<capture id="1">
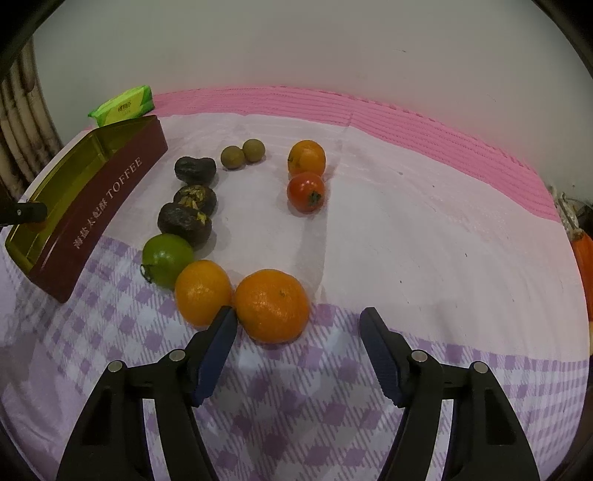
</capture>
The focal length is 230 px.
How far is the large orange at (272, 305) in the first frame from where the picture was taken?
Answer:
11 cm.
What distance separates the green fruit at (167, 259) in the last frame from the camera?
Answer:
12 cm.
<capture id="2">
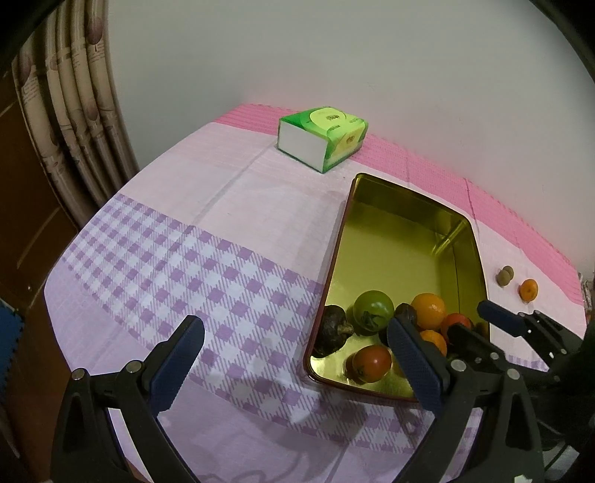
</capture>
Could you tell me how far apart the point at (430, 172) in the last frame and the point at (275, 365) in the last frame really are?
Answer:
45 cm.
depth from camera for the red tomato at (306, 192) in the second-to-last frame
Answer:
17 cm.
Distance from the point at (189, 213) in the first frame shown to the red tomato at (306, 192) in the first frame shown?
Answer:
9 cm.
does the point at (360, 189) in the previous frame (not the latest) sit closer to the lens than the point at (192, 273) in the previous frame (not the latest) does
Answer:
Nope.
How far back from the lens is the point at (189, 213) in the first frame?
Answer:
14 cm.
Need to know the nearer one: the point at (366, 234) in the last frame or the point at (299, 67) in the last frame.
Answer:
The point at (366, 234) in the last frame.
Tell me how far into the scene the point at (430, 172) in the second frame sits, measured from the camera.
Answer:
39 cm.
